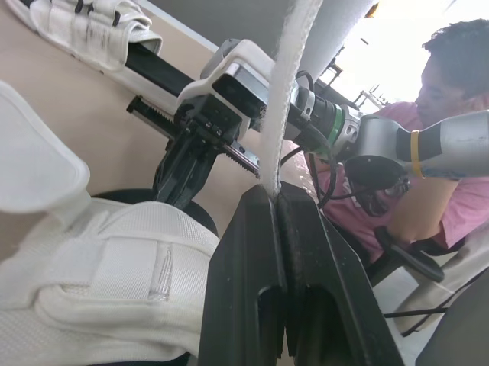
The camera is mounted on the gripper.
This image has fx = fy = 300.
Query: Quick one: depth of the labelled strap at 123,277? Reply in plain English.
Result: The labelled strap at 123,277 sits 13.0cm from the camera.
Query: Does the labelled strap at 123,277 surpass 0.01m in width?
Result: Yes.
